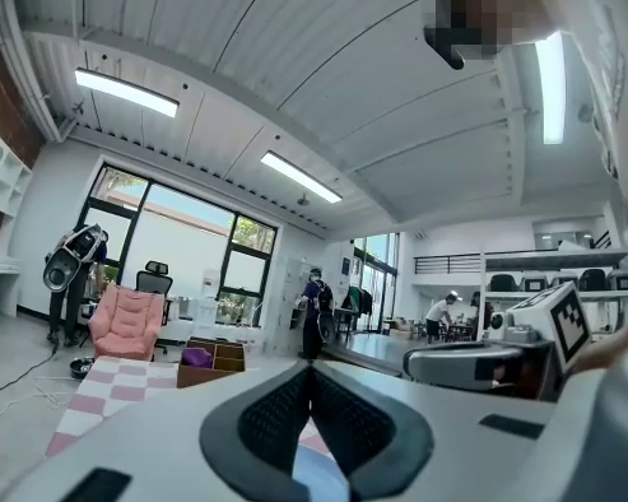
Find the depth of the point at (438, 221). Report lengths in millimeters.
about 2894 mm

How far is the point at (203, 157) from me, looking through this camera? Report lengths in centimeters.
about 263.2 cm

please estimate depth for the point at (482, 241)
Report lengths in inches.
about 182.0 in

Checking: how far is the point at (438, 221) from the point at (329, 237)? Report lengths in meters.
about 2.477 m

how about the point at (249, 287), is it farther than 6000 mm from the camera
nope

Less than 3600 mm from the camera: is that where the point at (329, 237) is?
nope

